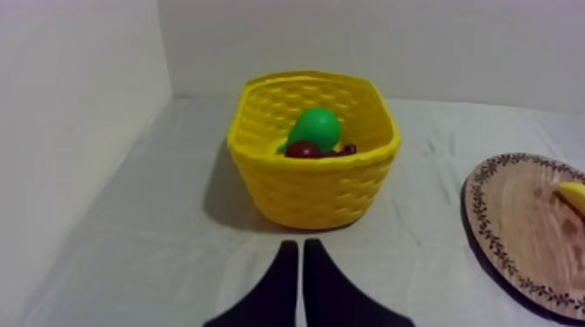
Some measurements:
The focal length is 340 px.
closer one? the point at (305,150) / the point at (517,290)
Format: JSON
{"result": "point at (517,290)"}

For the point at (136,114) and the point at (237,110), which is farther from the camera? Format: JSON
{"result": "point at (136,114)"}

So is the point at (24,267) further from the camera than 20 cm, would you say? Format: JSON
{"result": true}

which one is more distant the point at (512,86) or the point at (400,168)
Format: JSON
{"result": "point at (512,86)"}

